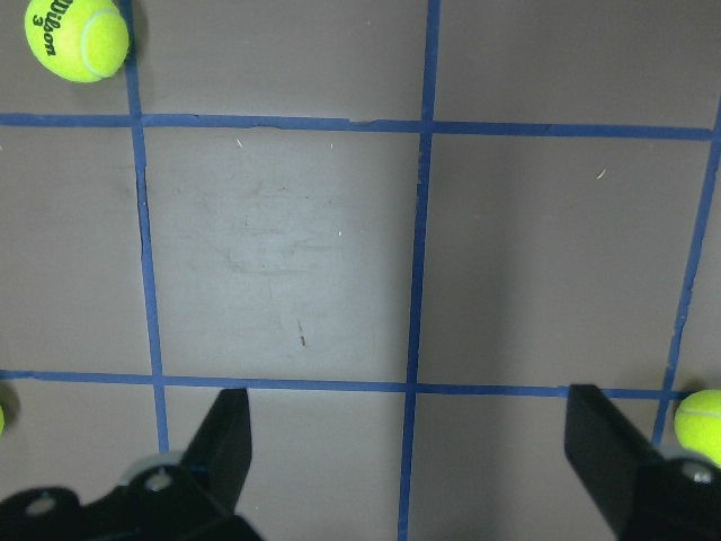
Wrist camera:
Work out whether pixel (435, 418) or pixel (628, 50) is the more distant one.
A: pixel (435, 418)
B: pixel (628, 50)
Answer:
A: pixel (435, 418)
